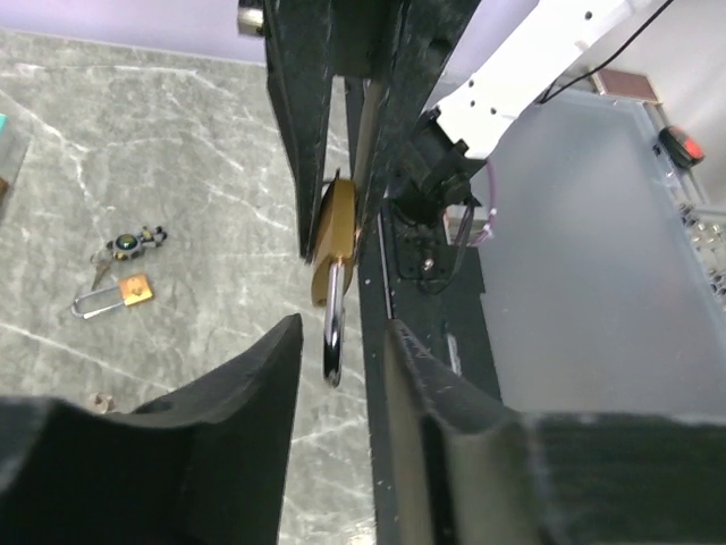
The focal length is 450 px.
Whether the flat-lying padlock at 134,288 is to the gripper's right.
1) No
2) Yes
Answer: 1) No
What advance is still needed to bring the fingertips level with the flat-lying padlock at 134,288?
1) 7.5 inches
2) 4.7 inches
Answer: 1) 7.5 inches
